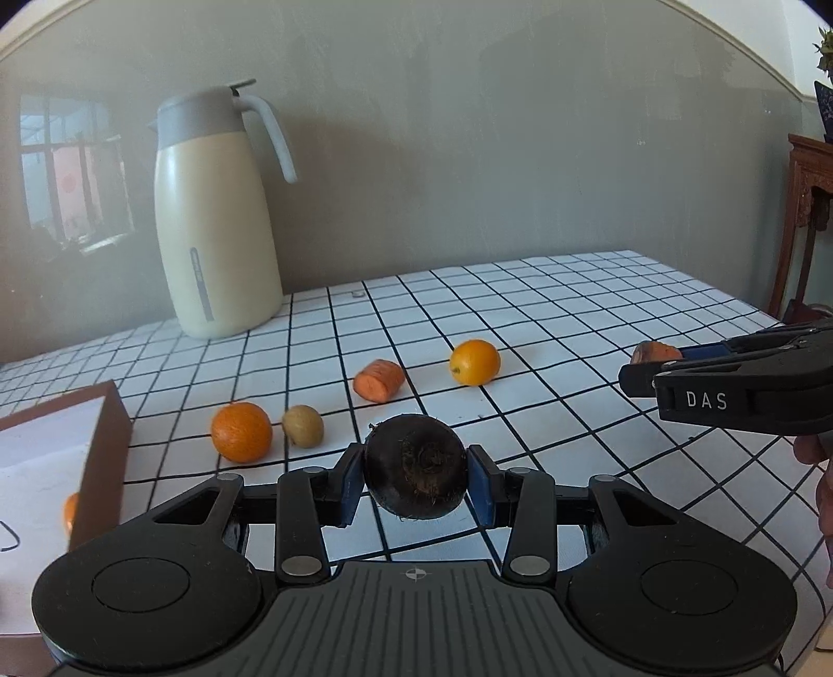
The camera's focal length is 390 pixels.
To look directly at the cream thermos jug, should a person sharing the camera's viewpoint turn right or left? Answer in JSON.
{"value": "left"}
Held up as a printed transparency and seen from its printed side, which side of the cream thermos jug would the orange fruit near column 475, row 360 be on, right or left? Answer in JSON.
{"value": "right"}
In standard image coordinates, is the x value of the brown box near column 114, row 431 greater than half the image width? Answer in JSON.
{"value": "no"}
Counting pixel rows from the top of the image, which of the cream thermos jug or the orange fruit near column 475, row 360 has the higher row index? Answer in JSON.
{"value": "the orange fruit"}
